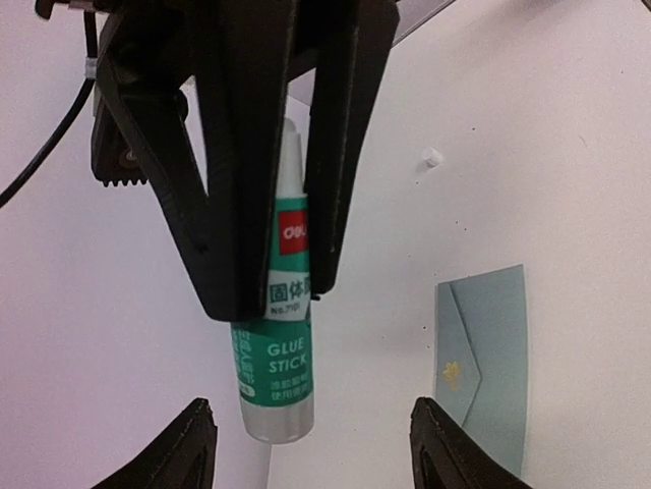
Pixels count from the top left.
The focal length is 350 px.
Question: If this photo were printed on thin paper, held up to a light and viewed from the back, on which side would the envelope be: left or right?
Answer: left

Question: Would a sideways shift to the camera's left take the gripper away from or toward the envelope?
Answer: away from

